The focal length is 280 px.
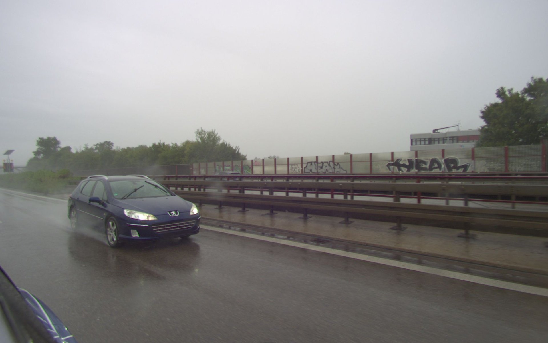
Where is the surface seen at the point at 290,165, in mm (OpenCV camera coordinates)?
(2387, -567, 33576)

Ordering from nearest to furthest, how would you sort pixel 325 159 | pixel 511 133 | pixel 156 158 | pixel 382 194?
pixel 382 194 < pixel 511 133 < pixel 325 159 < pixel 156 158

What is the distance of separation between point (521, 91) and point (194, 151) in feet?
135

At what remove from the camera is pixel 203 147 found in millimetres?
47427

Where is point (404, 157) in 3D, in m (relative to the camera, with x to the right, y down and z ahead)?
(11.94, -1.08, 25.28)

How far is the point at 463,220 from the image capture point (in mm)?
5482

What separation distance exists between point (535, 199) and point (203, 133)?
4605 cm

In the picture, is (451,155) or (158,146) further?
(158,146)

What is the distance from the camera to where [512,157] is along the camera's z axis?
2042 cm

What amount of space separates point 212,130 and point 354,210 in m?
44.8

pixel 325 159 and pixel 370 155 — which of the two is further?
pixel 325 159

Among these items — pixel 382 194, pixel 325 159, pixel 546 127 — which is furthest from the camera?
pixel 325 159

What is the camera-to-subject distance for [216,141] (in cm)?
4905

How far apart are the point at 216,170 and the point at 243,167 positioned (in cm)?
601

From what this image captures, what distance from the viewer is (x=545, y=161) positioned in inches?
755

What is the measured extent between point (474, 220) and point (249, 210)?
684 centimetres

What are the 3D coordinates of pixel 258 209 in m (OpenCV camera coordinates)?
(-0.40, 1.36, 10.34)

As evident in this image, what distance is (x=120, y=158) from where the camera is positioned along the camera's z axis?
6989 centimetres

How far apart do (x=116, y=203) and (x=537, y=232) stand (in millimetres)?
9267

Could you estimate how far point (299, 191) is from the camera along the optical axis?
9.43 meters

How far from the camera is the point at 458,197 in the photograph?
6.55m

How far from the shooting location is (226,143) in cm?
4970

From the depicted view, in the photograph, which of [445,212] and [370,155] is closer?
[445,212]
